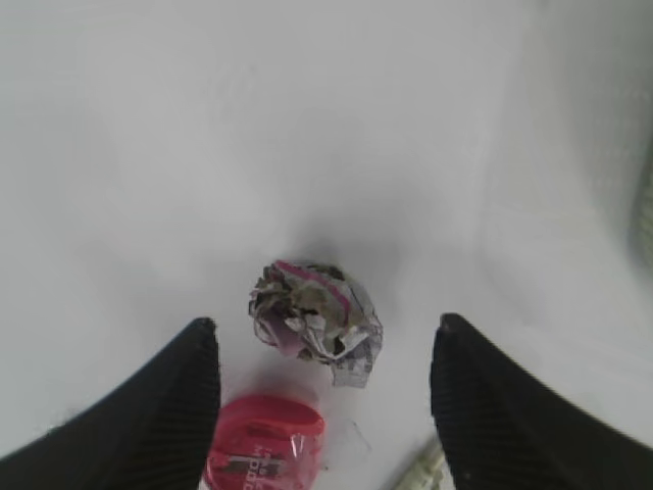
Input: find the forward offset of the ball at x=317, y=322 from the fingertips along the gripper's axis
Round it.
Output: 3 cm
